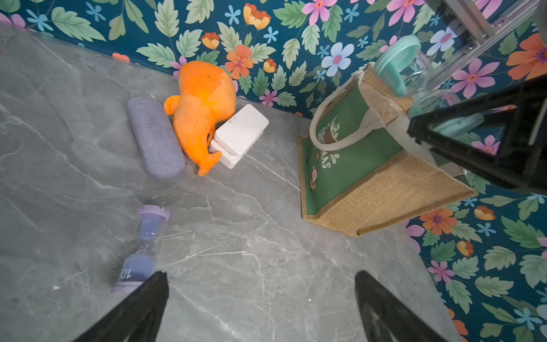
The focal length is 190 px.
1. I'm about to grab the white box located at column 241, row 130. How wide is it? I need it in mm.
69 millimetres
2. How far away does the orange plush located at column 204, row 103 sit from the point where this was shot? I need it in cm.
36.0 centimetres
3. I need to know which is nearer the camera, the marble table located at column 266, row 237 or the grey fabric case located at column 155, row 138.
The grey fabric case
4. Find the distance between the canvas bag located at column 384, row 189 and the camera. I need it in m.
0.326 metres
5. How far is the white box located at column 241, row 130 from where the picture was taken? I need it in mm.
395 millimetres
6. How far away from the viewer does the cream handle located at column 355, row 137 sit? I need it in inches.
12.8 inches
